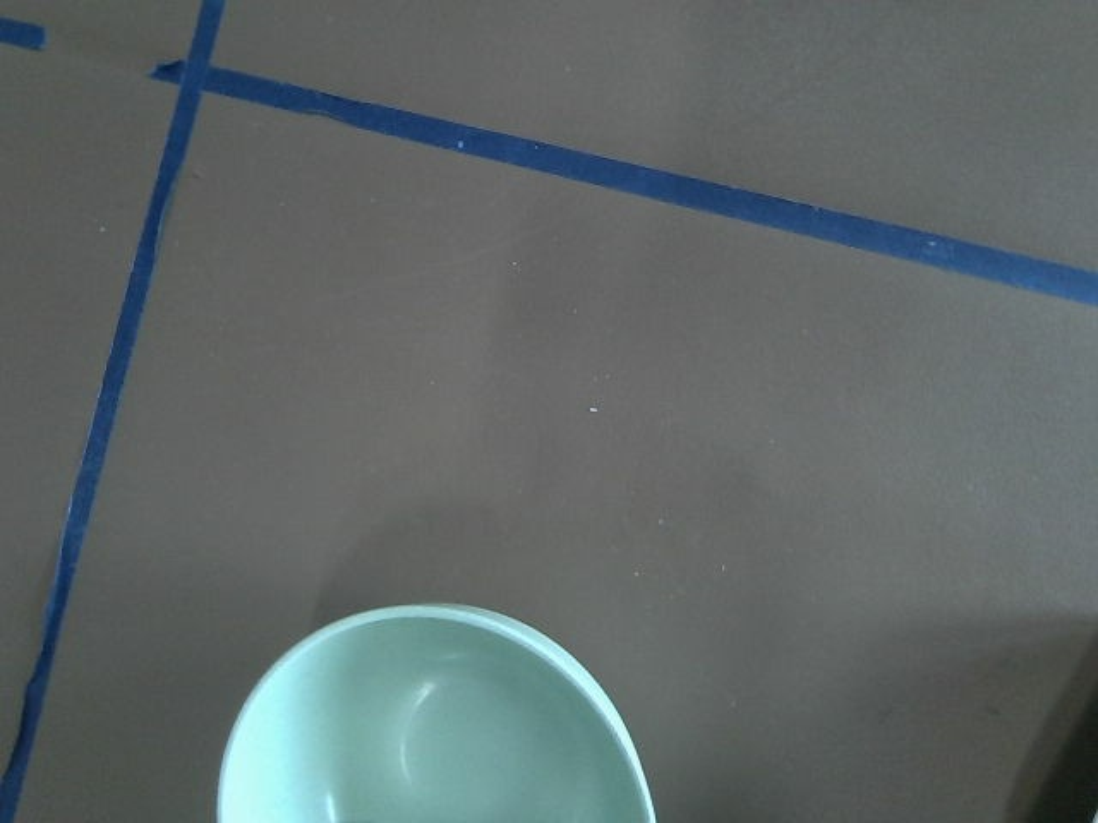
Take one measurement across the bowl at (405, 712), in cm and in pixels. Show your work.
Physical size ≈ 12.2 cm
Edge pixels: (241, 714), (618, 714)
Size in the image = 618 - 241 = 377 px
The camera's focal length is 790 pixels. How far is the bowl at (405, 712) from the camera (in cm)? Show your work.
Depth = focal length · physical size / size in the image = 790 · 12.2 / 377 = 25.6 cm
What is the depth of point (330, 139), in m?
0.297
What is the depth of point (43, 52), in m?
0.320
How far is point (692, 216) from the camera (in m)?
0.272
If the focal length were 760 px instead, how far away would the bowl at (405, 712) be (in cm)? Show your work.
Depth = focal length · physical size / size in the image = 760 · 12.2 / 377 = 24.6 cm
